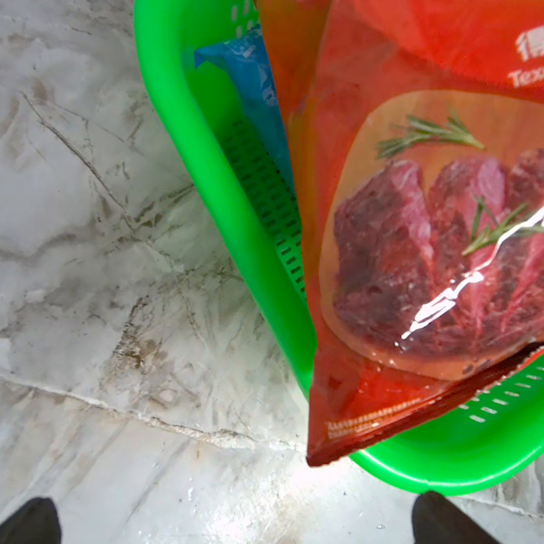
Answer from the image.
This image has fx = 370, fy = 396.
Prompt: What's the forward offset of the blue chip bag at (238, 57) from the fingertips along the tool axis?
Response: I'd say 0.141 metres.

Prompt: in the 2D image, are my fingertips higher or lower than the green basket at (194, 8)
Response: In the 2D image, the fingertips appear lower than the green basket at (194, 8).

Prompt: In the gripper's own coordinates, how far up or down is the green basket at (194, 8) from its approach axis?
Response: Shift 0.122 metres up.

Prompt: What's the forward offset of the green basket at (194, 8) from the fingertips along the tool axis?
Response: I'd say 0.144 metres.

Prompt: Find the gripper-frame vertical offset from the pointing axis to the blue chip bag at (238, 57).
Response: It's 0.104 metres up in the gripper's frame.

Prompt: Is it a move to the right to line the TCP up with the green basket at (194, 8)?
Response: no

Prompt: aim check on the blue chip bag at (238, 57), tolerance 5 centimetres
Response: no

